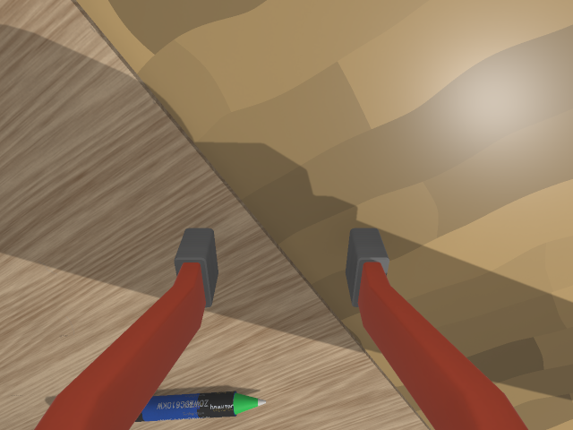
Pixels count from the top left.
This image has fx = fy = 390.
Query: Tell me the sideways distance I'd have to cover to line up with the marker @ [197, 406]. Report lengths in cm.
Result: left: 4.4 centimeters
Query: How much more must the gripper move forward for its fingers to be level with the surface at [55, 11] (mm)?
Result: 12 millimeters
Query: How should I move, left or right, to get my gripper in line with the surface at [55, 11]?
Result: left
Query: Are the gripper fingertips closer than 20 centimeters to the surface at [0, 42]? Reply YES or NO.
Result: YES
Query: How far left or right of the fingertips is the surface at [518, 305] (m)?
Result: right: 0.106 meters
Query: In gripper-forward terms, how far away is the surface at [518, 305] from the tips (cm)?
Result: 0.9 centimeters
